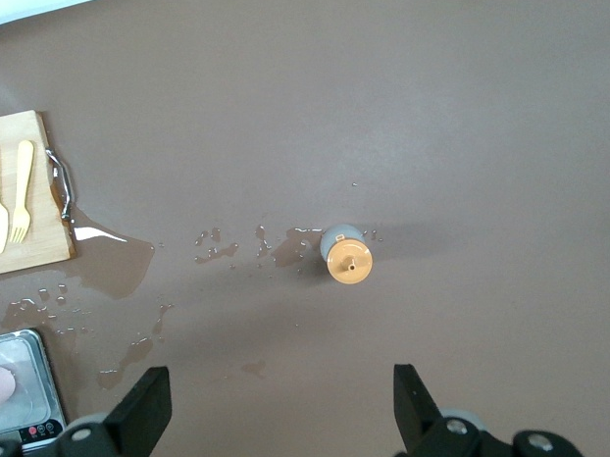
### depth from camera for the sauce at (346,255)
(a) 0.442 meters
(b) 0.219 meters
(a)

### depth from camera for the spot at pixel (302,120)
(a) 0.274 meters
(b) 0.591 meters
(b)

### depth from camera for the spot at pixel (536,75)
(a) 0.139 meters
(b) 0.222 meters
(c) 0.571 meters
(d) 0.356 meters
(c)

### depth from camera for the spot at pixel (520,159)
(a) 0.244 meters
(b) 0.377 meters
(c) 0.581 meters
(c)

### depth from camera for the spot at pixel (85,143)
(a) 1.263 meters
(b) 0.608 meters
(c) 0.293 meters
(b)

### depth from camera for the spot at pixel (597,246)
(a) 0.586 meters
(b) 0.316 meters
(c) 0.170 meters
(a)

